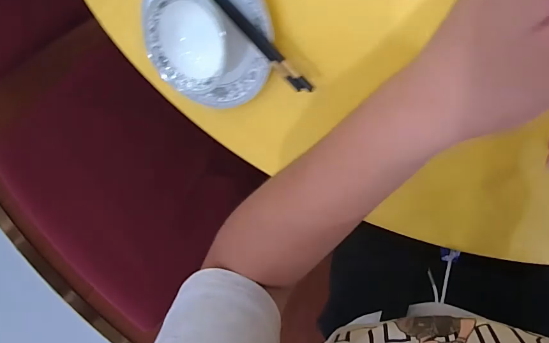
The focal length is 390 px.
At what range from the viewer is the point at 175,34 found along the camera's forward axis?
0.385m

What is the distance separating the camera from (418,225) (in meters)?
0.440

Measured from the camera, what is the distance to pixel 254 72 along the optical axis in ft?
1.294

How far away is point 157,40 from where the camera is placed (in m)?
0.394

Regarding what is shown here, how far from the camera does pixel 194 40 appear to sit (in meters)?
0.383
